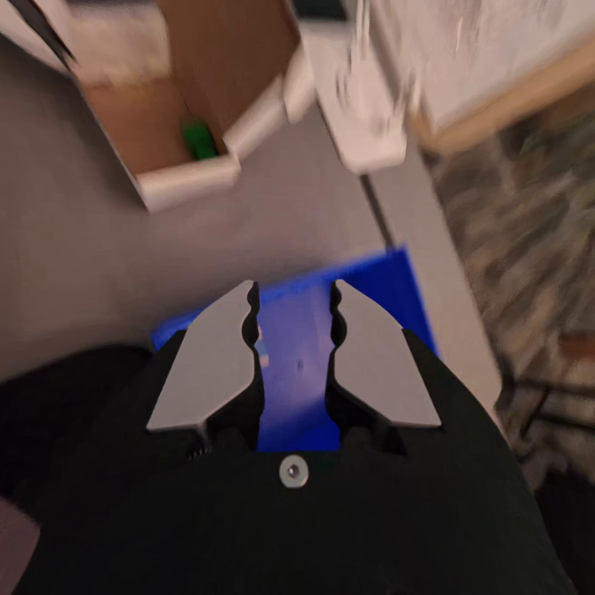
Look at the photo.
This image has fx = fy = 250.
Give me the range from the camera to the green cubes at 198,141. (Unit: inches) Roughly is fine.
11 in.
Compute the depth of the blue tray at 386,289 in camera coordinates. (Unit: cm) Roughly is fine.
35 cm.
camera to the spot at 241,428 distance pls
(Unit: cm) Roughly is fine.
7 cm.
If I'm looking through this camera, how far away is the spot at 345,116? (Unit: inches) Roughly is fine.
16 in.
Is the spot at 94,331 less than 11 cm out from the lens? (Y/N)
N.
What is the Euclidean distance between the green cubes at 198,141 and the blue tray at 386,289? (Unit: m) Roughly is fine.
0.30 m.
